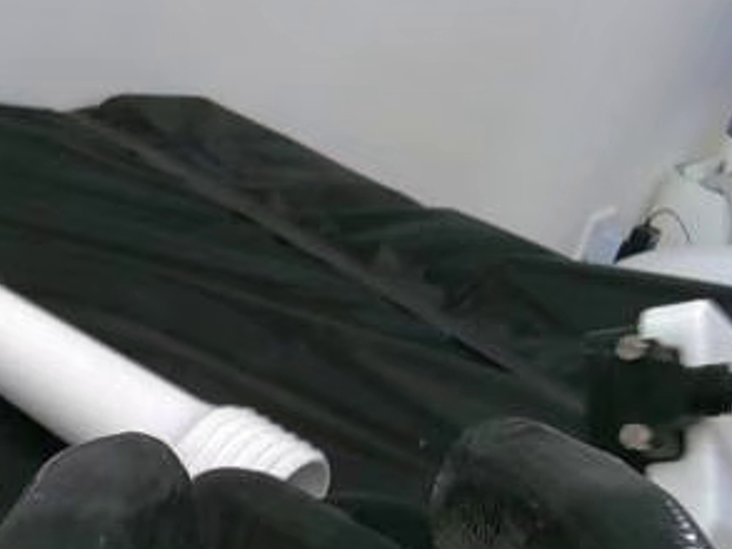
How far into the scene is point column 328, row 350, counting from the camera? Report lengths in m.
Roughly 0.494 m.
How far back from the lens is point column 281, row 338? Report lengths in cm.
Roughly 49.6 cm.
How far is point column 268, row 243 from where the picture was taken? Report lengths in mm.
Roughly 602 mm.
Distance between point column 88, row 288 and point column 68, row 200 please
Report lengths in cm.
Roughly 10.6 cm.
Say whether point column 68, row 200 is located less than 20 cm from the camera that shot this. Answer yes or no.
No.
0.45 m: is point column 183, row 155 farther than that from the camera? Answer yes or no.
Yes.
